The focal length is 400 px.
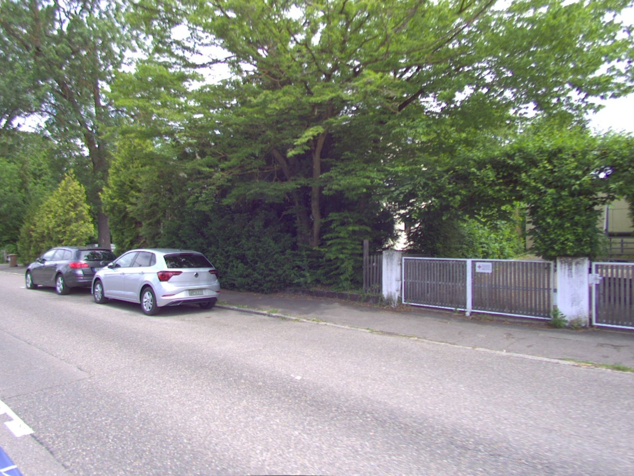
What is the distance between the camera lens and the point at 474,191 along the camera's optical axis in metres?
8.28

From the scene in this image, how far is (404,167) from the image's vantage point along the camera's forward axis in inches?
345

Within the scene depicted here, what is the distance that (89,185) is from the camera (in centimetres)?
2973

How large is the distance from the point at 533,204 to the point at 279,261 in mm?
6324

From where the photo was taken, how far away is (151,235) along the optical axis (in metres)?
15.4

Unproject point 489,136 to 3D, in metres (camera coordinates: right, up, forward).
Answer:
(3.45, 1.97, 8.20)

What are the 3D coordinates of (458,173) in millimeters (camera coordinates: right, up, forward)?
(3096, 1384, 8917)

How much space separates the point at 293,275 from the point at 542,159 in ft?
20.5

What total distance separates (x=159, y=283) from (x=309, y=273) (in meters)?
3.90

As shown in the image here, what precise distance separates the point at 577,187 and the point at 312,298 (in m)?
6.23

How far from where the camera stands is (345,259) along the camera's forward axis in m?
10.2

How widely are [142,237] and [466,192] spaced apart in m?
12.9

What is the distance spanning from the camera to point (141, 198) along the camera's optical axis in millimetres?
16715

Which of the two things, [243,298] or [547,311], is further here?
[243,298]

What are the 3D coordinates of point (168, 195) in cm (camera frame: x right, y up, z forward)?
(-597, 166, 1551)

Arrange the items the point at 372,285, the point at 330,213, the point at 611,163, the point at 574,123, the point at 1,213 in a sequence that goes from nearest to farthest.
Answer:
1. the point at 611,163
2. the point at 574,123
3. the point at 372,285
4. the point at 330,213
5. the point at 1,213

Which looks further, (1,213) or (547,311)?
(1,213)

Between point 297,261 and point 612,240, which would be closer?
point 612,240

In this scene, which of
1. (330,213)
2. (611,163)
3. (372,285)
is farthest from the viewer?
(330,213)

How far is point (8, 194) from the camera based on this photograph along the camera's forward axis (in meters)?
32.5

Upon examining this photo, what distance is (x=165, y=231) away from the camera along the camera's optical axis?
14.0 meters

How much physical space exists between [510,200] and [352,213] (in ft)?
15.2

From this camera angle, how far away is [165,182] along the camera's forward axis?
50.5ft
